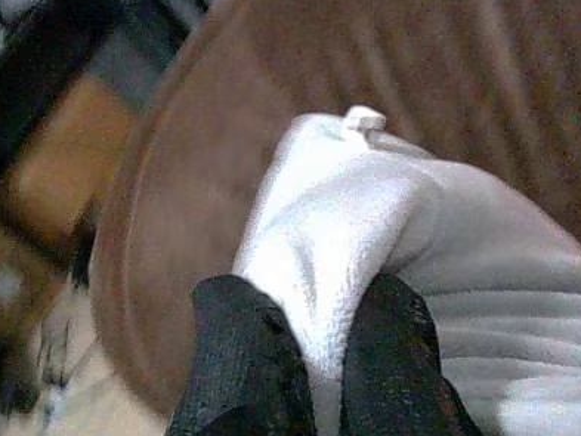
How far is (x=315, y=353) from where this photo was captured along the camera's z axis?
0.072 m

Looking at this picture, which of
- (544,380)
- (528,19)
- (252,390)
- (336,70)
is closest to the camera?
(252,390)

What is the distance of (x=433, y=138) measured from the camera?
552mm

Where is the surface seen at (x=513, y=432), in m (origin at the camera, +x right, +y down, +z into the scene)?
(0.027, 0.026, 0.073)

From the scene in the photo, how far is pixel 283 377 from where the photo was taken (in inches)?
2.59

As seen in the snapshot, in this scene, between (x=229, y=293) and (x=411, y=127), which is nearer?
(x=229, y=293)

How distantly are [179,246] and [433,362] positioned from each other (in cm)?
53.2

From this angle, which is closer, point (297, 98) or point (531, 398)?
point (531, 398)

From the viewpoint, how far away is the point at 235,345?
0.070 m

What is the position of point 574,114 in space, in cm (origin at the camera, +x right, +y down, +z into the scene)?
(22.4, -8.1, 49.0)

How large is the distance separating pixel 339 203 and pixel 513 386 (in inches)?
1.47

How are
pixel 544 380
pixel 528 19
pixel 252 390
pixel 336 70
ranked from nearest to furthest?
pixel 252 390 < pixel 544 380 < pixel 528 19 < pixel 336 70

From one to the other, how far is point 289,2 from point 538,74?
0.759 feet

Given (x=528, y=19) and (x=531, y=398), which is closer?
(x=531, y=398)

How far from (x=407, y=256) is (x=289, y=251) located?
24 mm

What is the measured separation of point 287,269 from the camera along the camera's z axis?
83 mm

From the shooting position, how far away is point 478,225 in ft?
0.390

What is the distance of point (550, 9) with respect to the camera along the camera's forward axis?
46.6cm

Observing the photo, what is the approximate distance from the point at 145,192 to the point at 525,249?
0.514 meters

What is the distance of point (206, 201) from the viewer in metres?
0.592

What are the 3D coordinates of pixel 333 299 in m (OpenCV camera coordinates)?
(0.006, 0.011, 0.077)

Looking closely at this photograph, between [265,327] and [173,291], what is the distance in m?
0.526

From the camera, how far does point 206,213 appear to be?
59.1cm
